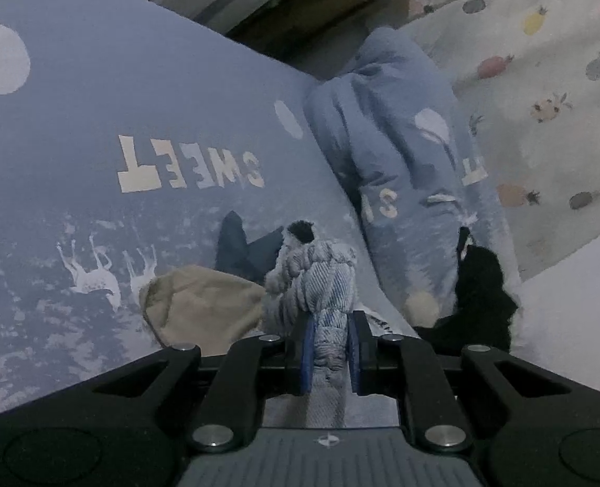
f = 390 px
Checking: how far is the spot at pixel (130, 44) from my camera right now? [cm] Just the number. 42.2
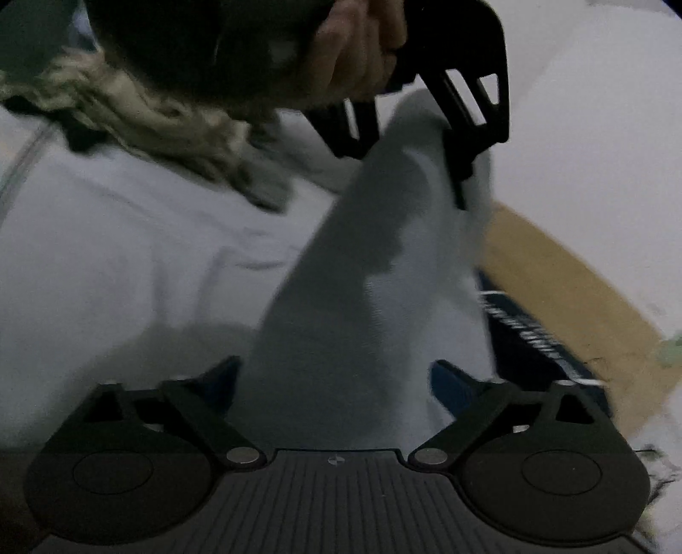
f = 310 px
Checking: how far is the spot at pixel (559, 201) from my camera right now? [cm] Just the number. 103.7
